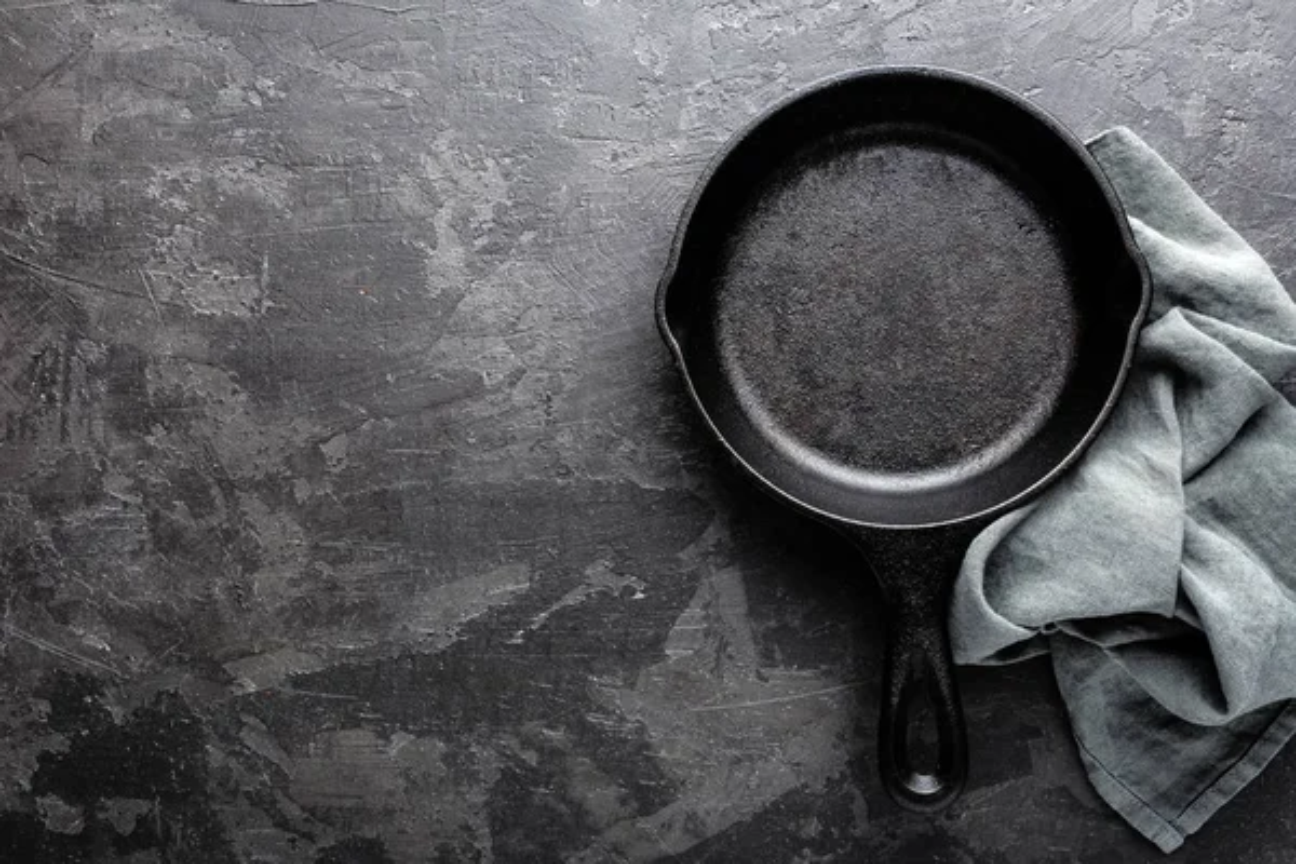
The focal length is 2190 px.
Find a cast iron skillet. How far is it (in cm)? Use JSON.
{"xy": [903, 340], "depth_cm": 95.3}
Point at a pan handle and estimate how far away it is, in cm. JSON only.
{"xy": [919, 664], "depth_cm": 92.1}
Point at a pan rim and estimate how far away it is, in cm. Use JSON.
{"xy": [1022, 109], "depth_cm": 92.2}
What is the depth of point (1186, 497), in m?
0.92
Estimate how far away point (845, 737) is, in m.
0.97
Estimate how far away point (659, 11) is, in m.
0.97
